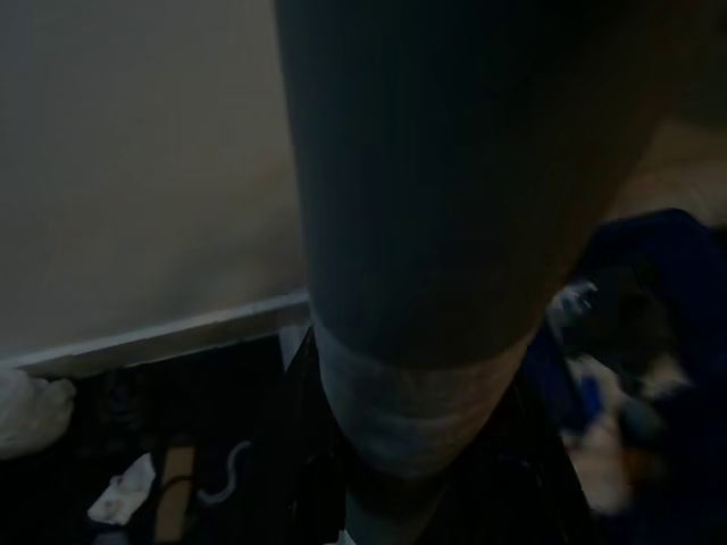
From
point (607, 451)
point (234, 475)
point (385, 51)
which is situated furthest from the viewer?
point (234, 475)

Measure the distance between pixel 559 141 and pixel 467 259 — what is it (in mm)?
14

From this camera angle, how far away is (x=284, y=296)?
737 millimetres

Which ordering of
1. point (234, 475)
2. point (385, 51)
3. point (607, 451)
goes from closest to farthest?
point (385, 51)
point (607, 451)
point (234, 475)

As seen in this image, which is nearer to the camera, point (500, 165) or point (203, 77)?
point (500, 165)

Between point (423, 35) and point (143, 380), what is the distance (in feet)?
2.730

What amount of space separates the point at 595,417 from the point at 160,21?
0.456 meters

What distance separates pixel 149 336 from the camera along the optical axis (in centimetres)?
73.3

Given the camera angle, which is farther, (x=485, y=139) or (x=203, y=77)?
(x=203, y=77)

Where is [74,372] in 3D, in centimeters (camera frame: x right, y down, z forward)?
(-48.8, 17.5, 75.9)

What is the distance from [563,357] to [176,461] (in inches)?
23.66

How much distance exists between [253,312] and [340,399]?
0.710m

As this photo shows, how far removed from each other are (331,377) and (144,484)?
2.552 ft

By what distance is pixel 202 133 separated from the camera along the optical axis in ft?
1.425

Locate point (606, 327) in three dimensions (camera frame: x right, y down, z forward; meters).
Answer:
(0.201, 0.051, 0.391)

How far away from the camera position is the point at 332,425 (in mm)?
65

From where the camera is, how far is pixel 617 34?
1.47 inches

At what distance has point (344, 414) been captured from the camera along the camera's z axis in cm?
6.4

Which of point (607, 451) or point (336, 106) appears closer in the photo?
point (336, 106)

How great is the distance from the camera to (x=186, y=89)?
393mm

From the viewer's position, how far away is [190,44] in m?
0.362

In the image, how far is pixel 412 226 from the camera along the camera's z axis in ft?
0.156

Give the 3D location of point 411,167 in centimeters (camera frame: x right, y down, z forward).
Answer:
(0.4, -1.0, 4.4)
